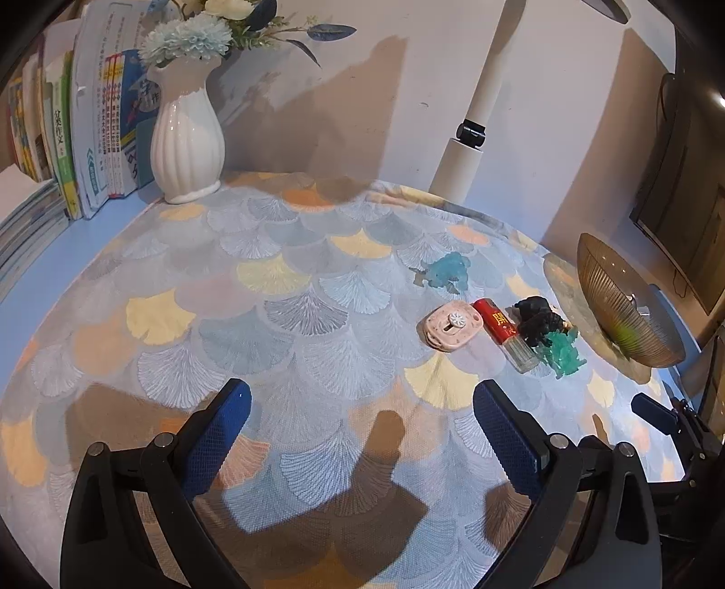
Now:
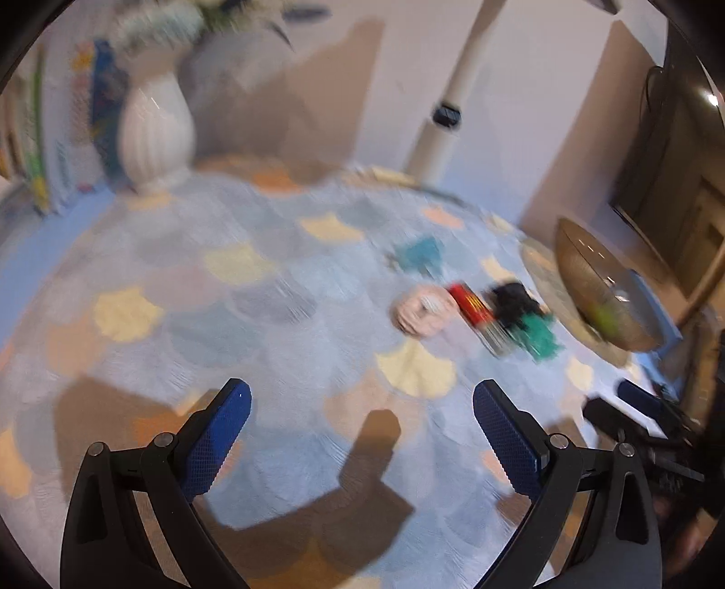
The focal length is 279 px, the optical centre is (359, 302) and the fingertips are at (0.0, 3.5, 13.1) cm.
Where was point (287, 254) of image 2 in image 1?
[317, 268]
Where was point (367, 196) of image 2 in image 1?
[394, 213]
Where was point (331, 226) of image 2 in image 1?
[360, 242]
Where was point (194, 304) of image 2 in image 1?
[226, 312]
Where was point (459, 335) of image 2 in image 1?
[484, 349]
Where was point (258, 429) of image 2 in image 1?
[284, 434]
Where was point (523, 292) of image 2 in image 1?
[546, 306]
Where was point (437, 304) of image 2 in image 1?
[463, 319]
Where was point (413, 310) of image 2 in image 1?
[439, 324]
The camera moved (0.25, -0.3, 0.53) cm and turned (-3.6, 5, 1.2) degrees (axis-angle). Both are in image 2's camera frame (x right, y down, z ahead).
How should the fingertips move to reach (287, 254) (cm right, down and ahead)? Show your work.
In image 1: (317, 268)
Lens distortion: small
Without the rotation = (317, 268) rotated by (3.6, -5, -1.2) degrees = (290, 250)
Disparity in y = 250 - 254 = -4 px, too small to triangulate
Depth ~ 20.9 cm
Right of the camera ~ -5.6 cm
Down from the camera ~ -3.7 cm
Offset = (right, down, depth) - fingertips = (-5.6, -3.7, 20.9) - (0.0, 3.5, 13.1) = (-5.6, -7.2, 7.8) cm
Between the fingers? no
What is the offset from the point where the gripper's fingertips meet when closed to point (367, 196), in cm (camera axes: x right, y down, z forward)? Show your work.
In image 1: (394, 213)
Lens distortion: small
Without the rotation = (394, 213) rotated by (3.6, -5, -1.2) degrees = (368, 193)
Disparity in y = 193 - 196 = -3 px, too small to triangulate
Depth ~ 28.5 cm
Right of the camera ~ 0.8 cm
Down from the camera ~ -11.4 cm
Offset = (right, down, depth) - fingertips = (0.8, -11.4, 28.5) - (0.0, 3.5, 13.1) = (0.8, -14.9, 15.4) cm
Between the fingers? no
